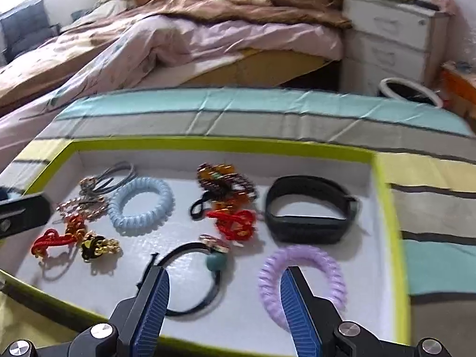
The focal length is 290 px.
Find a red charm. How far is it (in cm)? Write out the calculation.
Position in the image: (236, 226)
Edge pixels: (230, 212), (231, 240)
Size in the image = √((231 - 230)² + (240 - 212)²) = 28 px
Real size ≈ 1.8 cm
Depth = focal length · real size / size in the image = 290 · 1.8 / 28 = 18.6 cm
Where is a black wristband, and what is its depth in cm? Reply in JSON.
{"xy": [289, 228], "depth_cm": 17.6}
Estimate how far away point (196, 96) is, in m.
0.35
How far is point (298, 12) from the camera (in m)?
0.93
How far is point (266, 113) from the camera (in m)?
0.30
